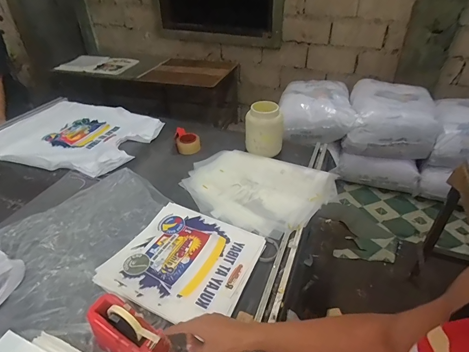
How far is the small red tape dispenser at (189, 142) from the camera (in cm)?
141.3
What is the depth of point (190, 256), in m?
0.870
